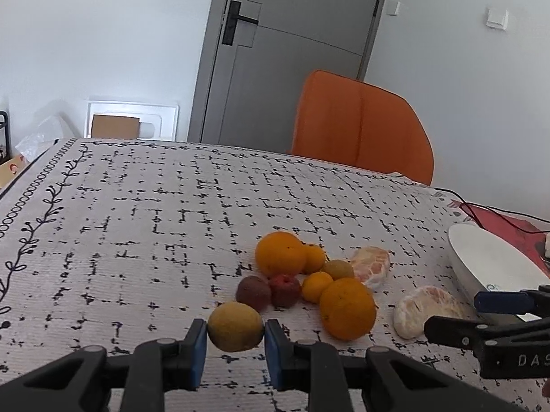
### If the round brownish-yellow fruit seen at (234, 324) is dragged toward the small yellow-brown fruit seen at (339, 269), which side of the round brownish-yellow fruit seen at (234, 324) leads, left or right?
right

### Were the round brownish-yellow fruit seen at (234, 324) and the small yellow-brown fruit seen at (339, 269) swapped, would the camera then see the round brownish-yellow fruit seen at (234, 324) to the left or right of the small yellow-brown fruit seen at (339, 269)?
right

### Under the rule 'ignore the red fruit seen at (284, 285) unless it is the farther of it and the round brownish-yellow fruit seen at (234, 324) from the lens', is the red fruit seen at (284, 285) ignored?
no

### With view-space z negative in front of the camera, would the round brownish-yellow fruit seen at (234, 324) or the small yellow-brown fruit seen at (339, 269) have a z of greater magnitude? Answer the small yellow-brown fruit seen at (339, 269) or the round brownish-yellow fruit seen at (234, 324).
the small yellow-brown fruit

